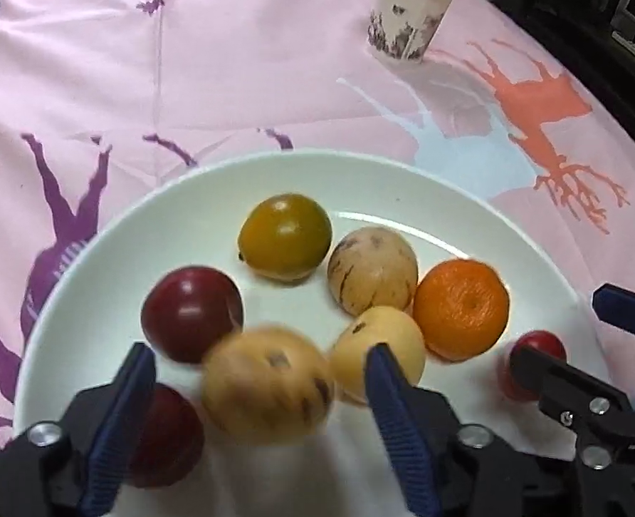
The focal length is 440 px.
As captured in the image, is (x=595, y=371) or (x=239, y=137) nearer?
(x=595, y=371)

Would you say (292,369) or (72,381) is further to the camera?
(72,381)

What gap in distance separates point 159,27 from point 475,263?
0.327 m

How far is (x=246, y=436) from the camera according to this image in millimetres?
130

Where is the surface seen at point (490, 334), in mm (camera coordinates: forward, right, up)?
(181, 77, -33)

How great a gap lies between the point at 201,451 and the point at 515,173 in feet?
0.866

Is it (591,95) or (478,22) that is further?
(478,22)

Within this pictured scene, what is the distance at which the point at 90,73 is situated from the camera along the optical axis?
0.948 ft

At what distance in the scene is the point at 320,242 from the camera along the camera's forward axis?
19.2 cm

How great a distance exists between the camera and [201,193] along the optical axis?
200 millimetres

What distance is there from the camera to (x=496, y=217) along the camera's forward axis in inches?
8.63

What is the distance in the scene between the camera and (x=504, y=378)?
0.187 metres

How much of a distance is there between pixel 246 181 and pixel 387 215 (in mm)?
75

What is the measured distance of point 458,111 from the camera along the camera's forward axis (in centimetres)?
31.7

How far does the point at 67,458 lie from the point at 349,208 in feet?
0.601

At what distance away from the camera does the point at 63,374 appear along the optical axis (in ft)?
0.471

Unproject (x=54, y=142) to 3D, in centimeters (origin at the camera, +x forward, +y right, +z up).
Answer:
(23.6, -16.7, 7.3)
